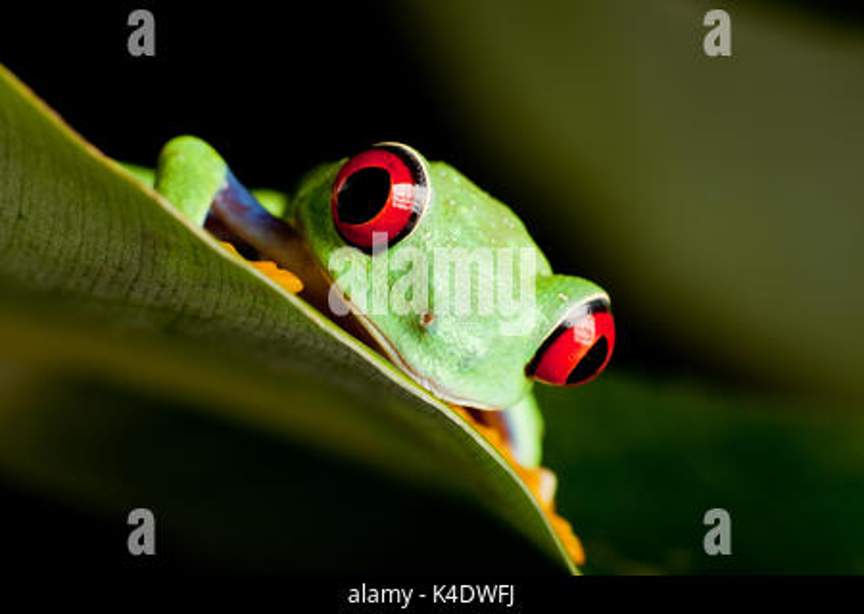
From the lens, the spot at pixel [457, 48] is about 17.9 centimetres away.
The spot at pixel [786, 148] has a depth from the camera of 16.8 centimetres.
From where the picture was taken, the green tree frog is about 12.0 centimetres away.
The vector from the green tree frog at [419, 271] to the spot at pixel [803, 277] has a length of 6.8 centimetres.
